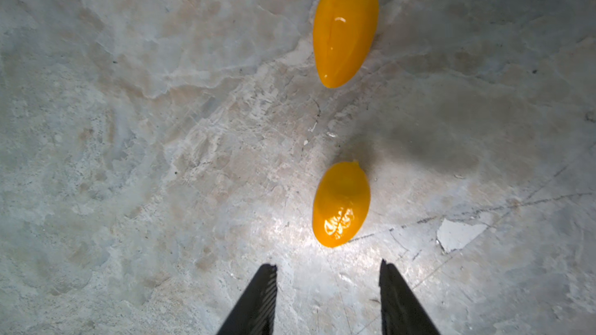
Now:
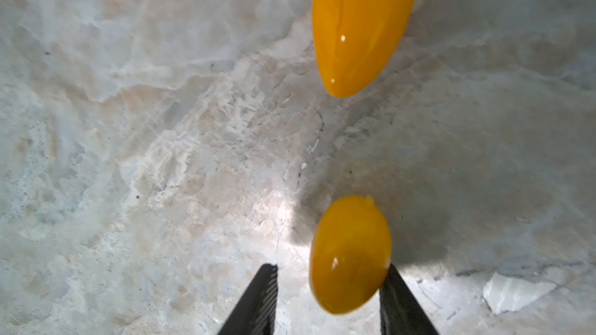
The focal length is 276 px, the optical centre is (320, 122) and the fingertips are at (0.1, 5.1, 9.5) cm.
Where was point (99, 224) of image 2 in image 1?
[141, 197]
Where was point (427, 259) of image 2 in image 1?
[396, 211]
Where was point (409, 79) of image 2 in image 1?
[378, 78]
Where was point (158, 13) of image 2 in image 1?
[203, 33]
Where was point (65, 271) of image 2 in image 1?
[107, 241]
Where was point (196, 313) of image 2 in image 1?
[217, 270]
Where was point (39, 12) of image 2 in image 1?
[112, 32]
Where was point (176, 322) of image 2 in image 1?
[200, 280]
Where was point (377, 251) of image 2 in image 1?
[360, 204]
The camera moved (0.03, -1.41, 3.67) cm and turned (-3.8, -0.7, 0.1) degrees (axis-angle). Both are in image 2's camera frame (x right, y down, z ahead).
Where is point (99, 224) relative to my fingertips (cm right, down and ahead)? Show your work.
Same point in image 1: (141, 197)
Lens distortion: small
Corrected for the turn = (141, 197) rotated by (3.8, 0.7, -0.1) degrees = (149, 177)
Disparity in x = 149 - 99 = 50 px
Pixels from centre = 149 - 320 = -171 px
Depth = (focal length · move right - pixels from centre · move ahead) / disparity = (276 · 0.03 - (-171) · 3.67) / 50 = (8.28 - (-627.57)) / 50 = 635.85 / 50 = 12.7 cm
Right of the camera ≈ -10.2 cm
Down from the camera ≈ 4.4 cm
Offset = (right, down, depth) - fingertips = (-10.2, 4.4, 12.7) - (0.1, 5.1, 9.5) = (-10.3, -0.7, 3.2) cm
If I closed now, would that point be between the fingertips? no
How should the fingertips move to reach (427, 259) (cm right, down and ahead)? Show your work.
Same point in image 1: (396, 211)
Lens distortion: small
Corrected for the turn = (396, 211) rotated by (3.8, 0.7, -0.1) degrees = (398, 191)
Disparity in y = 191 - 259 = -68 px
Pixels from centre = 191 - 122 = 69 px
Depth = (focal length · move down - pixels from centre · move ahead) / disparity = (276 · (-1.41) - 69 · 3.67) / (-68) = (-389.16 - 253.23) / (-68) = -642.39 / (-68) = 9.4 cm
Right of the camera ≈ 3.7 cm
Down from the camera ≈ 4.4 cm
Offset = (right, down, depth) - fingertips = (3.7, 4.4, 9.4) - (0.1, 5.1, 9.5) = (3.6, -0.7, -0.1) cm
If I closed now, would that point be between the fingertips? maybe
